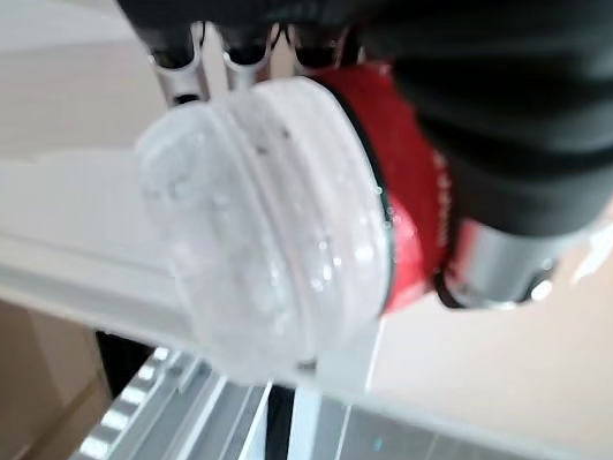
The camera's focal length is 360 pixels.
does the spot at (312, 279) exceed 9 centimetres in distance from the camera
(yes/no) -> no
distance from camera to the spot at (263, 120)? Tell me briefly. -> Somewhere near 6.9 centimetres.
camera to the spot at (285, 230) distance pls
Answer in a sentence. -> It's about 6.5 centimetres away.
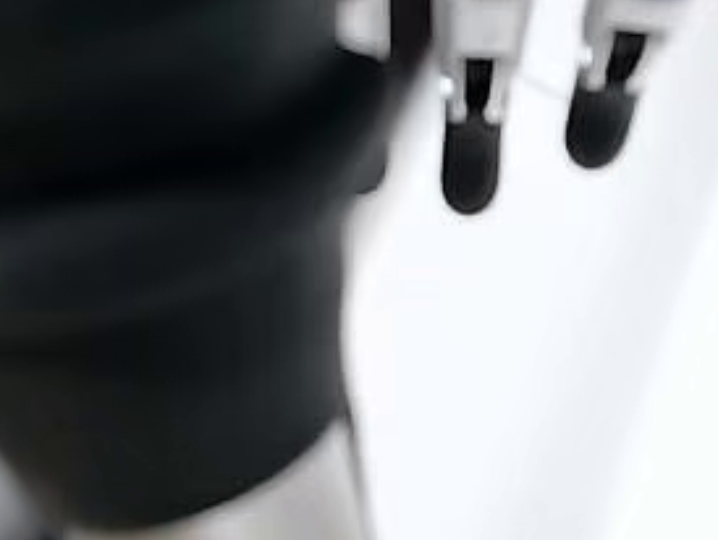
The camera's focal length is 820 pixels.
does the spot at (360, 161) exceed 10 centimetres in distance from the camera
(yes/no) -> no
distance from camera to the spot at (323, 218)? Tell me briefly. -> Somewhere near 6.4 centimetres.
camera to the spot at (30, 19) distance pls
Answer in a sentence. -> It's about 5.0 centimetres away.
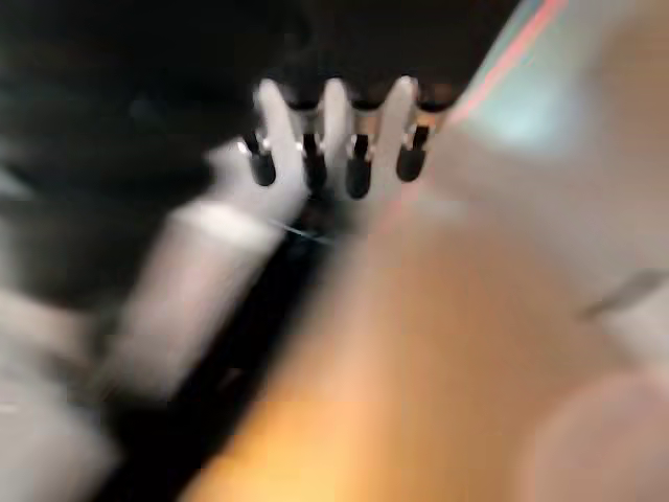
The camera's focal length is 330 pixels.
does the spot at (515, 215) exceed 10 centimetres in distance from the camera
(yes/no) -> yes
distance from camera to the spot at (26, 339)? Tell me briefly. -> Somewhere near 13.9 centimetres.
camera to the spot at (99, 307) distance pls
Answer in a sentence. -> It's about 12.8 centimetres away.
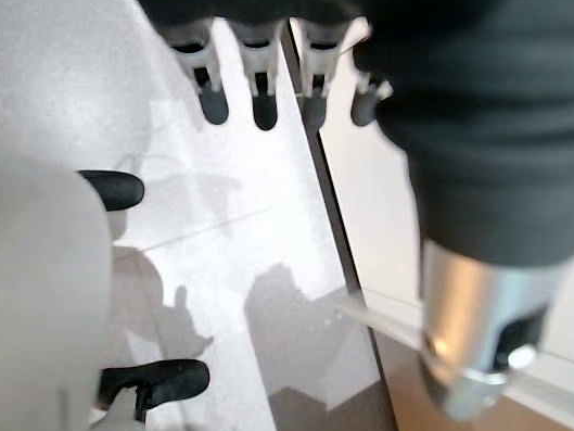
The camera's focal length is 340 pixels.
does the spot at (541, 257) exceed 3.2 centimetres in distance from the camera
(yes/no) -> yes
distance from camera to the spot at (96, 55)? Tell me briefly. -> Somewhere near 60.3 centimetres.
camera to the spot at (168, 320) distance pls
Answer in a sentence. -> It's about 62.9 centimetres away.
